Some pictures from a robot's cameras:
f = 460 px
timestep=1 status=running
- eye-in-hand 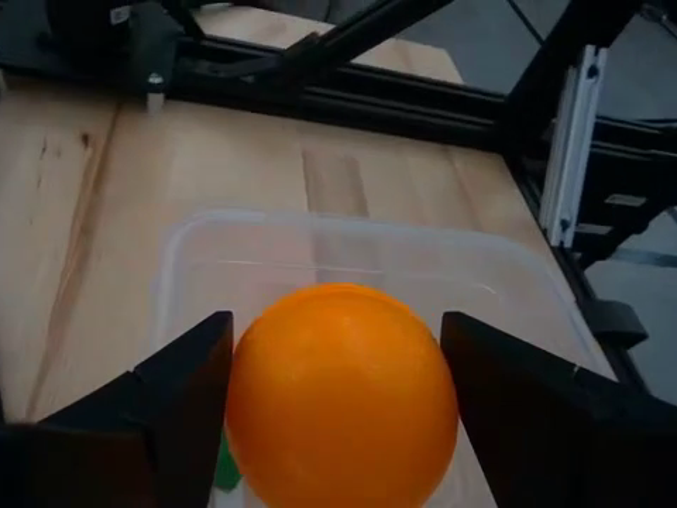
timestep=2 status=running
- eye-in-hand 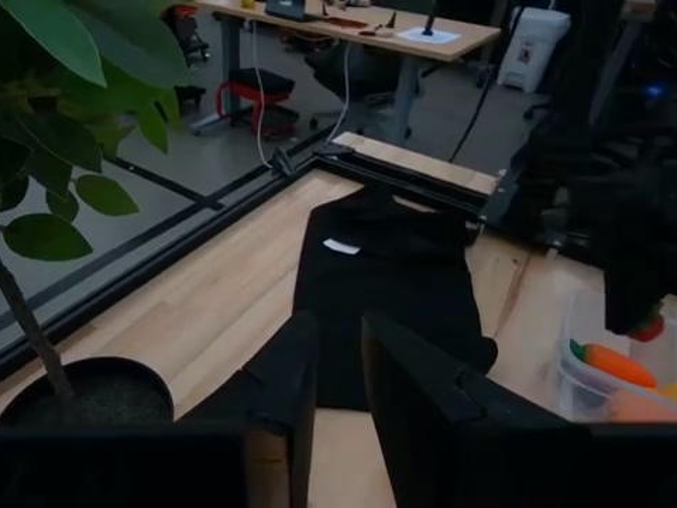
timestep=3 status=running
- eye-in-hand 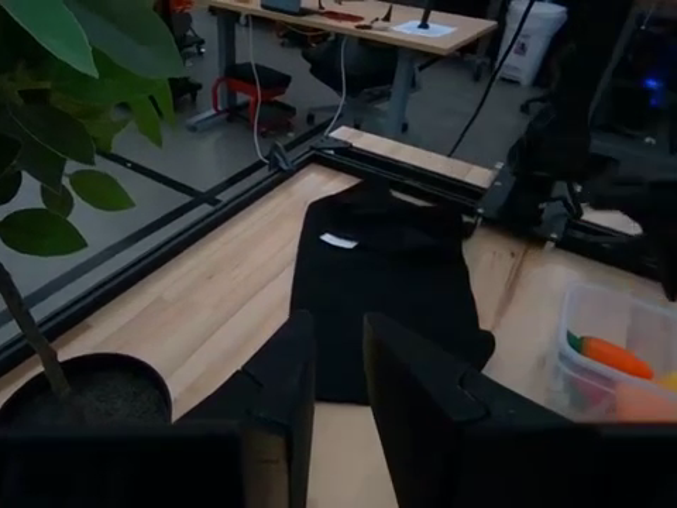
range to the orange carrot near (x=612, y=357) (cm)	48.4
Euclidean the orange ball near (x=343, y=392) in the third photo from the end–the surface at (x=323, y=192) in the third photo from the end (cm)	25.1
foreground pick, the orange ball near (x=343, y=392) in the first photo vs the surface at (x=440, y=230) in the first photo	orange ball near (x=343, y=392) in the first photo
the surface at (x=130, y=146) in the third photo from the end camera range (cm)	29.9
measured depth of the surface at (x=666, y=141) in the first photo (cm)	51.7
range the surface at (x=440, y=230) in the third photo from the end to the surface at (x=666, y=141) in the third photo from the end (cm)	34.2
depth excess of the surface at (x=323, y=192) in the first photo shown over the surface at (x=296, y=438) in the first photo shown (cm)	24.1
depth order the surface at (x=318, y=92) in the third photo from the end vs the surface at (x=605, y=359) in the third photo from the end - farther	surface at (x=318, y=92) in the third photo from the end
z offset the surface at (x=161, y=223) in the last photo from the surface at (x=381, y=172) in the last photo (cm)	127.5
